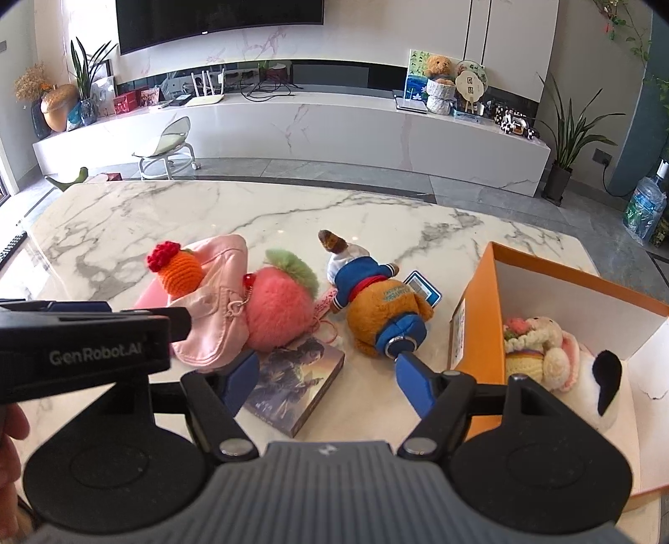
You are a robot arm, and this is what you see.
depth at the orange box at (477, 331) (centimetres)	22.3
distance from pixel (506, 120) to the small blue card at (425, 289) (centimetres)	146.5
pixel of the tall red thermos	Not in this picture
